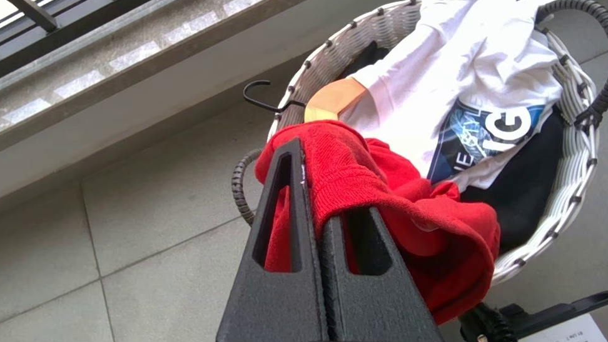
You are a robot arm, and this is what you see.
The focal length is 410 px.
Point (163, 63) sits 67 cm from the camera.
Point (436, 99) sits 48 cm from the camera.
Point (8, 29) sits 63 cm from the camera.
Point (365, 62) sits 57 cm from the camera.
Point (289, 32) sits 74 cm from the camera.
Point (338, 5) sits 73 cm from the camera.
